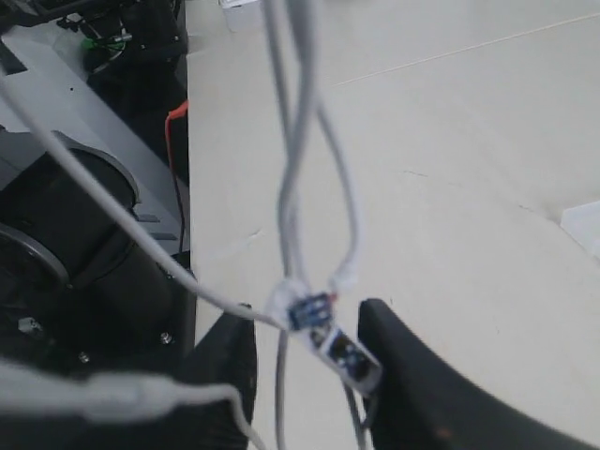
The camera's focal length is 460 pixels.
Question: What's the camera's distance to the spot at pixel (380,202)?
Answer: 51.0 cm

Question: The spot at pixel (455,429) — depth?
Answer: 6.4 cm

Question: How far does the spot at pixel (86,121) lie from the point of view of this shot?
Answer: 116.2 cm

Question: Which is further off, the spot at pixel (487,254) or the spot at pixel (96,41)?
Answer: the spot at pixel (96,41)

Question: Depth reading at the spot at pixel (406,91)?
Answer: 67.3 cm

